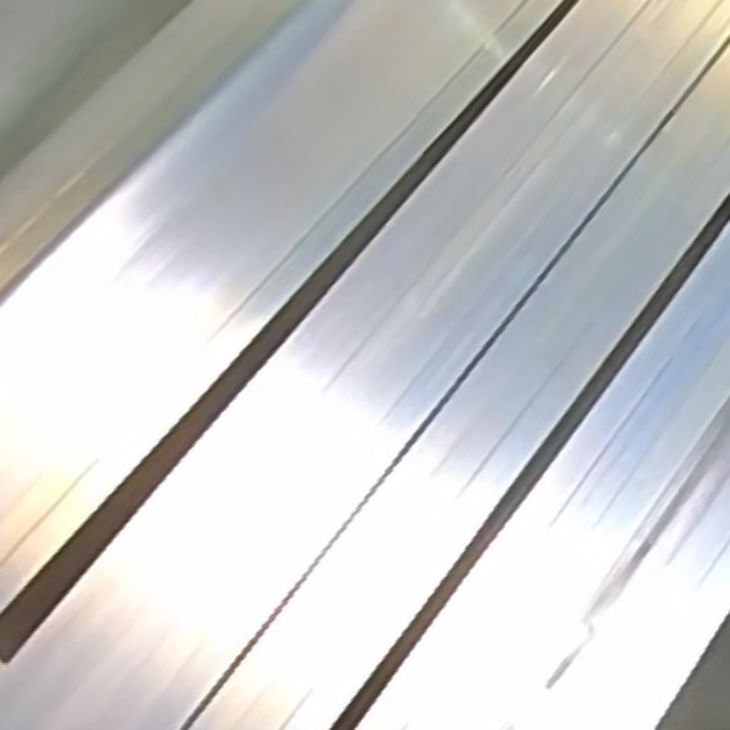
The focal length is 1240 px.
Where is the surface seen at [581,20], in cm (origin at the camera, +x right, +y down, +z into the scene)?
(14.5, -23.0, 85.5)

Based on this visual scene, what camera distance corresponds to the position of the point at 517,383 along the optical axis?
723mm

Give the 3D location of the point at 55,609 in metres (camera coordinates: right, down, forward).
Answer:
(-0.169, 0.133, 0.669)

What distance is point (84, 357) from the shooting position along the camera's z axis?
29.34 inches

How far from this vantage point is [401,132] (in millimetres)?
811

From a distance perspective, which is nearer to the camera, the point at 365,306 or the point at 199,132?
the point at 365,306

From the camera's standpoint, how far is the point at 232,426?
2.357ft

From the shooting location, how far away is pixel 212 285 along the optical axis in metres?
0.76

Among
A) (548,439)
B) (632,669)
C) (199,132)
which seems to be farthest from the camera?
(199,132)

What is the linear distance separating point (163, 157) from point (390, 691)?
0.42m

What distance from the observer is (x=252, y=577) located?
2.212 ft

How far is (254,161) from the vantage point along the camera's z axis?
32.55 inches

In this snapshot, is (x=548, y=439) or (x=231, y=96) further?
(x=231, y=96)

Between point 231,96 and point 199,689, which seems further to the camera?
point 231,96

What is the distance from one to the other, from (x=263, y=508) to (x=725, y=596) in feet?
0.84

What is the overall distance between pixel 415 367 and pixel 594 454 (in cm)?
11.7

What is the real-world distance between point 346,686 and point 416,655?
0.133ft

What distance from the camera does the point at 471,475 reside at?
2.292 ft

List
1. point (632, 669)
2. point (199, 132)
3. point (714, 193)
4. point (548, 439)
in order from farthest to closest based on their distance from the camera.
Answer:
point (199, 132)
point (714, 193)
point (548, 439)
point (632, 669)

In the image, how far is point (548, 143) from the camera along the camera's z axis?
2.628 ft

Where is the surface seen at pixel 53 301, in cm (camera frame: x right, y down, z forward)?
(-19.7, -3.9, 79.1)

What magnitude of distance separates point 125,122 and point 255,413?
0.28 metres

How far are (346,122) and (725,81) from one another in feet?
0.81
